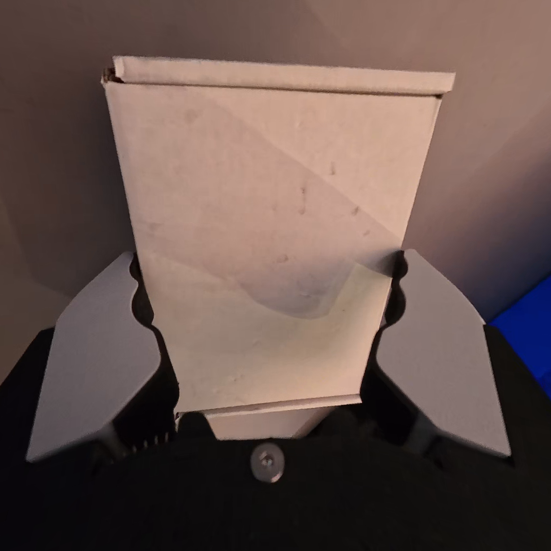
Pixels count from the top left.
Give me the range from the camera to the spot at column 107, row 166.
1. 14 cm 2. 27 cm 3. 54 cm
1.
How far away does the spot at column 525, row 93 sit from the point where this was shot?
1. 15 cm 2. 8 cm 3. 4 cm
1.
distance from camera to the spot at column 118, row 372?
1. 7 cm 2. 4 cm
1.
